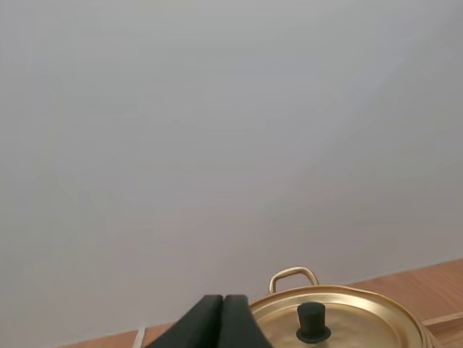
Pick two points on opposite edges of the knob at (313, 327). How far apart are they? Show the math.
Actual size ≈ 3.1 cm
Endpoints: (313, 302), (313, 342)
Apparent size = 342 - 302 = 40 px
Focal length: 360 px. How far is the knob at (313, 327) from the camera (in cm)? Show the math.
Distance from the camera = focal length * actual size / apparent size = 360 * 3.1 / 40 = 27.9 cm
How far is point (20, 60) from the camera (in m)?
0.383
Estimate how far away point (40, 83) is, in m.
0.393
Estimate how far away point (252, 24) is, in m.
0.399
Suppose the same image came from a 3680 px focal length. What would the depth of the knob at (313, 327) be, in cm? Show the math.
Distance from the camera = focal length * actual size / apparent size = 3680 * 3.1 / 40 = 285.2 cm
